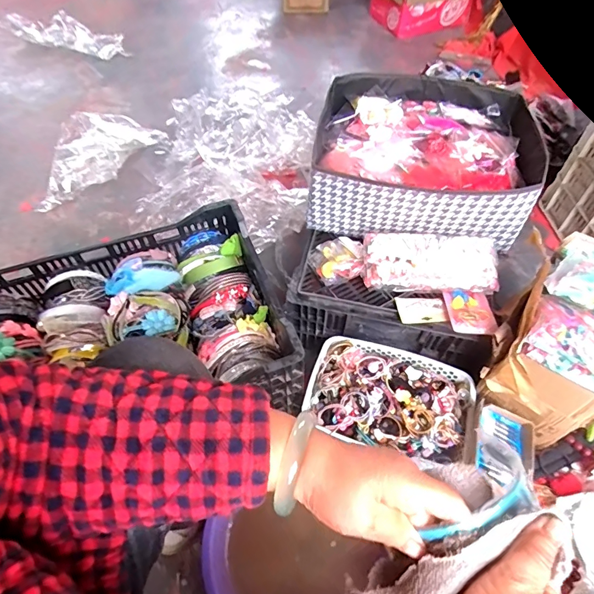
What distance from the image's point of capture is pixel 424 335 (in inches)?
31.09

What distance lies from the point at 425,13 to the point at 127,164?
146.4 cm

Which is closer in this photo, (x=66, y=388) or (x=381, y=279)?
(x=66, y=388)

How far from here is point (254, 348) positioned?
2.400ft

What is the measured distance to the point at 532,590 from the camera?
0.796ft

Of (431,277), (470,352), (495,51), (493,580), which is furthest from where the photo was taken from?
(495,51)

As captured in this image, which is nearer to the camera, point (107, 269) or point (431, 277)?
point (431, 277)

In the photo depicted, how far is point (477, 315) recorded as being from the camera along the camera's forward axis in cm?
71.0

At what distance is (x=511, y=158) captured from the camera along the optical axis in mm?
769

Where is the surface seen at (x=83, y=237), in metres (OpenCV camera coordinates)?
(-0.597, -0.165, 1.128)

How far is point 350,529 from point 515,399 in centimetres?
52.4

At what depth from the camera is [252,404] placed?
0.297 meters

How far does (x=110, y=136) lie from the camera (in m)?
1.200

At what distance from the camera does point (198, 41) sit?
79.86 inches

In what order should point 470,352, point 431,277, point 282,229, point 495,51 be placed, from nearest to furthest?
1. point 431,277
2. point 470,352
3. point 282,229
4. point 495,51

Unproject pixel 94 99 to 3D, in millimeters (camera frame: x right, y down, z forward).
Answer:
(-765, -746, 1520)

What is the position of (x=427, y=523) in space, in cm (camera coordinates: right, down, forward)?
(9.1, 15.7, 27.9)

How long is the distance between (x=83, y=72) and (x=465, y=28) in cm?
174.8

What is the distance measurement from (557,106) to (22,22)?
223.9cm

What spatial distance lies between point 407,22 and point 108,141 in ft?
4.653

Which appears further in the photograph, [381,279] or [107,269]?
[107,269]

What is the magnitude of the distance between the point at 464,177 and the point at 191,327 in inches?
22.81

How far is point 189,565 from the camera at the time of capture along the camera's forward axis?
680 mm
